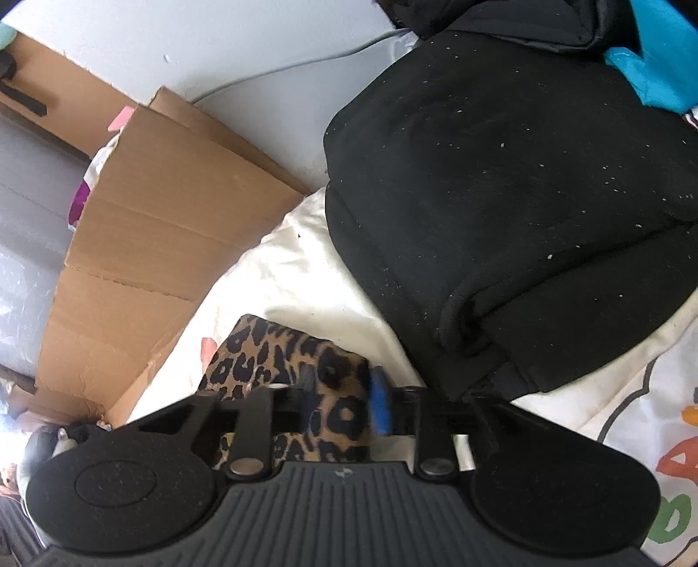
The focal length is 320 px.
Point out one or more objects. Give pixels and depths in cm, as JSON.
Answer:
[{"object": "folded black fleece", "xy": [501, 196], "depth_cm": 14.3}]

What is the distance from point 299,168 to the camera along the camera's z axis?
13.68 inches

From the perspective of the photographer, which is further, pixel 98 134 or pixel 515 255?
pixel 98 134

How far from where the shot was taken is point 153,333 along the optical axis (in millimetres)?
485

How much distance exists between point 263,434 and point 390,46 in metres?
0.344

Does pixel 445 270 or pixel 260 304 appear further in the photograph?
pixel 260 304

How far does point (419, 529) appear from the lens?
41 millimetres

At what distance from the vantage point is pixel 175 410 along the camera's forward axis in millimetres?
74

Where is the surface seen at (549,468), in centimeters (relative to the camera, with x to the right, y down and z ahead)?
(4.1, 3.5, 4.9)

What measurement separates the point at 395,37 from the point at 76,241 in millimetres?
419

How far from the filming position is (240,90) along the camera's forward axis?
0.257 meters

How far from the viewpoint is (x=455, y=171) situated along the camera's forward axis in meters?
0.164

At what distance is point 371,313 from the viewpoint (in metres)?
0.215

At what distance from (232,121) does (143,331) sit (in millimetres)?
389

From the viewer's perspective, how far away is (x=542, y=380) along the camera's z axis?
12.9cm

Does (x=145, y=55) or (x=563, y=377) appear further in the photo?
(x=145, y=55)

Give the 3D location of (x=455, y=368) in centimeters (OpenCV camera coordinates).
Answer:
(5.8, 3.8, 16.0)

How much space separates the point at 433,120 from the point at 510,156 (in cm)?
6.5
